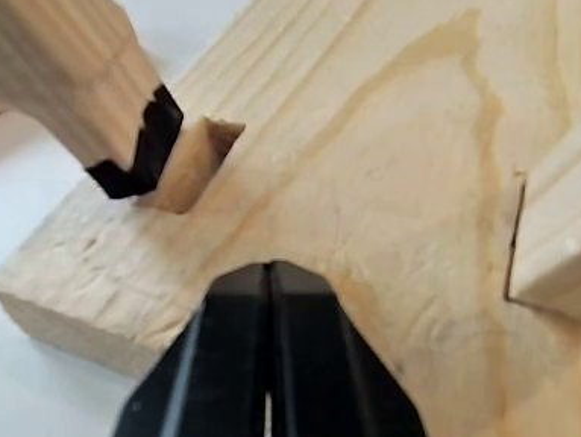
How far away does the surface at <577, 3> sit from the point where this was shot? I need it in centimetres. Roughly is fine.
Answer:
~18 cm
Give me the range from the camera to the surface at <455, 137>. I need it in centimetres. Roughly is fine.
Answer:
~13 cm
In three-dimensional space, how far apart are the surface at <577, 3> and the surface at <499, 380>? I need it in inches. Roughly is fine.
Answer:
~6 in
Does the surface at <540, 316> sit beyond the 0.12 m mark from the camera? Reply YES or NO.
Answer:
NO
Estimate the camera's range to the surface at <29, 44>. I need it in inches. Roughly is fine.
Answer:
~3 in
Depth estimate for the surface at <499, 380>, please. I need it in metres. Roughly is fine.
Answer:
~0.09 m
